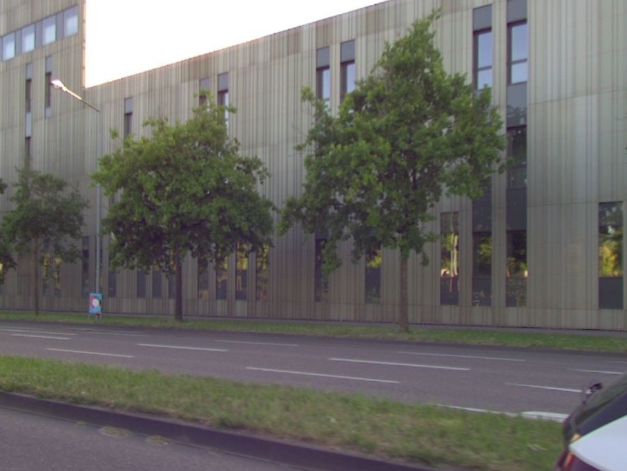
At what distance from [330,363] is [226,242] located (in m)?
12.5

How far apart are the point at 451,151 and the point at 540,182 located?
782 centimetres

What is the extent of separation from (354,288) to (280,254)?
4399mm

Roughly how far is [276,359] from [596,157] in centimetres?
1626

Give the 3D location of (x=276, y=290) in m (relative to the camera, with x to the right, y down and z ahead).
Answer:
(-1.81, 2.59, 33.15)

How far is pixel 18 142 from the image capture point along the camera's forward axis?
4629 cm

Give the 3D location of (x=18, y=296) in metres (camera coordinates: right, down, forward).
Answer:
(-20.31, 4.01, 45.24)

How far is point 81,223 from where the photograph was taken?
1316 inches

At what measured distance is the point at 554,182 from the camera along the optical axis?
26474 millimetres

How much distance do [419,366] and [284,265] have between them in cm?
1989

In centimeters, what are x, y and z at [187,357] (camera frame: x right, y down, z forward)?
(-271, 255, 1450)

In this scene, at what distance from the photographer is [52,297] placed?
141 ft

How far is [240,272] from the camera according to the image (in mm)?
34644

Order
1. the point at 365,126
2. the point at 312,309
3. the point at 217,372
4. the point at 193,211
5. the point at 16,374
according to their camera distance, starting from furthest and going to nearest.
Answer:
the point at 312,309
the point at 193,211
the point at 365,126
the point at 217,372
the point at 16,374

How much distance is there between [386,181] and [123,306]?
22.9m

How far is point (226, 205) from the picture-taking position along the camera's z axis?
82.0ft

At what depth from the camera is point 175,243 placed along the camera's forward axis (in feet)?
88.0

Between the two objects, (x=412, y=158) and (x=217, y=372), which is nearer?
(x=217, y=372)

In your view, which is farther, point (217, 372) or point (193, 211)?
point (193, 211)

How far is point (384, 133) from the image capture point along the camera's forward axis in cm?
2119

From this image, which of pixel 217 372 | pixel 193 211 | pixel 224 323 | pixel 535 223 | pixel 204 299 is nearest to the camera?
pixel 217 372

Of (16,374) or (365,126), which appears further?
(365,126)

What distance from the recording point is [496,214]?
90.5 feet
